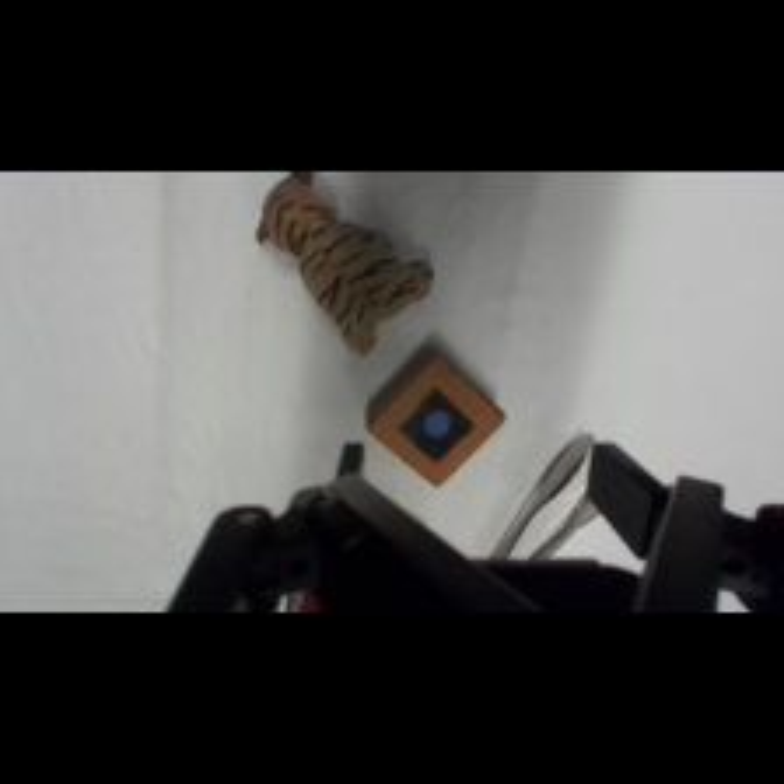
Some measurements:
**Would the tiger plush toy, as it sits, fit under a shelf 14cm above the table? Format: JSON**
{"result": true}

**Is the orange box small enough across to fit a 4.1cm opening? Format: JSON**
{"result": false}

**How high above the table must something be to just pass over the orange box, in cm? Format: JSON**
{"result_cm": 4.0}

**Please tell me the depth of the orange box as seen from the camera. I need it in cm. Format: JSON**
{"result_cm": 36.9}

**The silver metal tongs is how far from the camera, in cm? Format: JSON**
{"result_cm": 43.3}

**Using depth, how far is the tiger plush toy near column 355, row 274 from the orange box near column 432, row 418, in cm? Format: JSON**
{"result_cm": 14.0}

